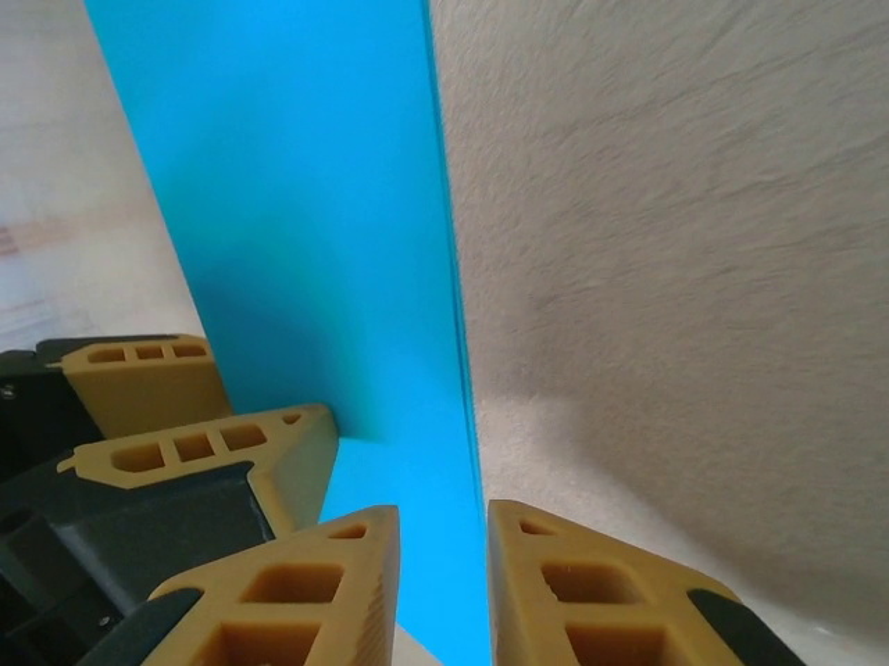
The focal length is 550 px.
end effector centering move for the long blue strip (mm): left 35; up 59
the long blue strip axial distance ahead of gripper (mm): 55
